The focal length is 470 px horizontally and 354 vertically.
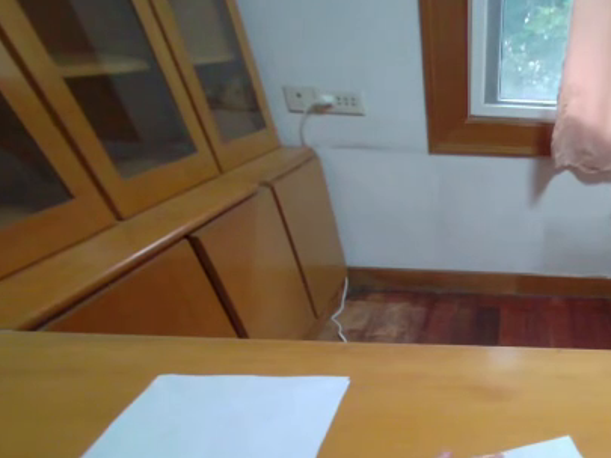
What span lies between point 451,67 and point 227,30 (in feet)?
2.075

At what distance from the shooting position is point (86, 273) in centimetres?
96.9

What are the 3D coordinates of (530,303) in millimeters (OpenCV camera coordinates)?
(865, 365, 1768)

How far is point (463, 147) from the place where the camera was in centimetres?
171.4

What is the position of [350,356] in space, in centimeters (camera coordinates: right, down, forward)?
(4.4, 20.5, 59.4)

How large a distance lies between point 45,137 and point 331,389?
81.3 centimetres

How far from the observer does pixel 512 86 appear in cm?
643.6

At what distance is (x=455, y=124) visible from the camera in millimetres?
1686

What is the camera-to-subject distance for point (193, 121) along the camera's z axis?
1.501m

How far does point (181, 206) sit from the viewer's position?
129.0 cm

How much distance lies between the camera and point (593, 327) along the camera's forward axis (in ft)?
5.219

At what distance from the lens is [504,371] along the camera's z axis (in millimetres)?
498

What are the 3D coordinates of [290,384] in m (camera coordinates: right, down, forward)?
(-0.025, 0.232, 0.558)

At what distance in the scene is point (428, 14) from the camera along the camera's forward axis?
1.555m
